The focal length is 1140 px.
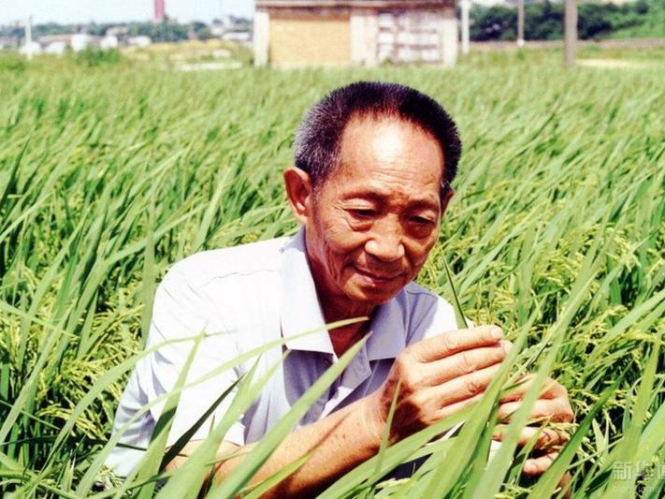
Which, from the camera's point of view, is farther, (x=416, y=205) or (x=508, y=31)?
(x=508, y=31)

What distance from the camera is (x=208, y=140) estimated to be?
3.93 m

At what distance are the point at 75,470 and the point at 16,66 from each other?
1543 cm

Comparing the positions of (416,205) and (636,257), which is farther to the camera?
(636,257)

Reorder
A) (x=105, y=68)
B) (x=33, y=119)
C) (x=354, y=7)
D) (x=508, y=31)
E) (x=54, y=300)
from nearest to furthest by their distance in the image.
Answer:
(x=54, y=300)
(x=33, y=119)
(x=105, y=68)
(x=354, y=7)
(x=508, y=31)

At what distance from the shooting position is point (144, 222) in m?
2.53

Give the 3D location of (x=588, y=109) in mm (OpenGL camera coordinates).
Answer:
(1273, 697, -5692)

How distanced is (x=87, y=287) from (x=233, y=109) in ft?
15.0

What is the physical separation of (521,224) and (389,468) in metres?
1.25

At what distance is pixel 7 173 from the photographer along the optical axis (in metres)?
2.65

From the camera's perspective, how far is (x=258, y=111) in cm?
566

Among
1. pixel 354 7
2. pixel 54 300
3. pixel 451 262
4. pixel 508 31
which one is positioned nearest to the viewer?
pixel 54 300

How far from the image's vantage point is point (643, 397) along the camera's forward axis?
3.70 feet

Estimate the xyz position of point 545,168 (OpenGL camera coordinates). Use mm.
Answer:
(547, 206, -2939)

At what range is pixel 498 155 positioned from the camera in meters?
3.24

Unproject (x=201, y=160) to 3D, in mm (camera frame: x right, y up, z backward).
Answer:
(-372, 252, -3245)

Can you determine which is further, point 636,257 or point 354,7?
point 354,7

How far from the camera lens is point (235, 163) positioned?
3.02 m

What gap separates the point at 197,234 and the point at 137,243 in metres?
0.20

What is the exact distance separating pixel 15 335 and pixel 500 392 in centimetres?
93

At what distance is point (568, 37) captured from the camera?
16032mm

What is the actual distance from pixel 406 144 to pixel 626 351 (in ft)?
1.75

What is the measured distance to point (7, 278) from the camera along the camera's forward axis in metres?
2.07
